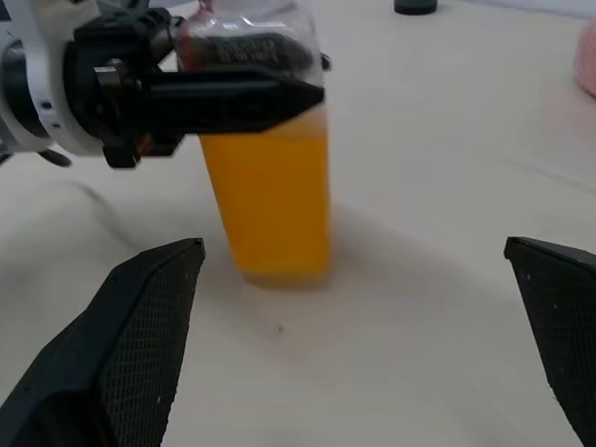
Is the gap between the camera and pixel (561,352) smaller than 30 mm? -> No
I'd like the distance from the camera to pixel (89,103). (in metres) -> Approx. 0.186 m
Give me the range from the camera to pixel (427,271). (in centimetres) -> Approx. 25.5 cm
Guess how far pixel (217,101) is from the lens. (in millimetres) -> Approx. 174 mm
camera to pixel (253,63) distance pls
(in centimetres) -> Approx. 17.8 cm
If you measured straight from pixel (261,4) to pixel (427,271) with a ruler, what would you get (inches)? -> Approx. 6.4 in
